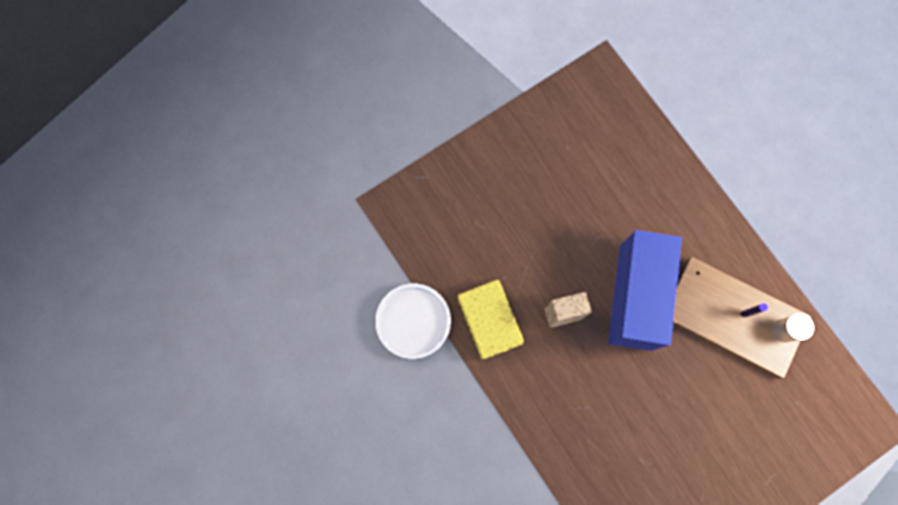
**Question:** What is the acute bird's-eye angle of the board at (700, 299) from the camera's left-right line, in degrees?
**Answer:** 28

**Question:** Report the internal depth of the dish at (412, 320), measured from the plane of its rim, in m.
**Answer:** 0.011

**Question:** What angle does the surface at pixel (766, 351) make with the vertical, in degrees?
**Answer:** 90

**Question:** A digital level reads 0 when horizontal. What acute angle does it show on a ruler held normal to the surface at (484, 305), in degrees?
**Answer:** 90

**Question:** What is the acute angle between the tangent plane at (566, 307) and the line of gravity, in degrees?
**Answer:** 90

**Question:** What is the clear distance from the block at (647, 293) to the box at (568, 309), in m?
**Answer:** 0.038

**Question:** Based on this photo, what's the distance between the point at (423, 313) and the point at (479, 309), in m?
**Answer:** 0.075

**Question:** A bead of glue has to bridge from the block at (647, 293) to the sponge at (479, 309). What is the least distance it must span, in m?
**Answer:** 0.110

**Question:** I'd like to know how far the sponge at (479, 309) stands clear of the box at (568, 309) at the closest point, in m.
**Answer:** 0.041

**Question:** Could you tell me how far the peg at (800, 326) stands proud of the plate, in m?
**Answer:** 0.047

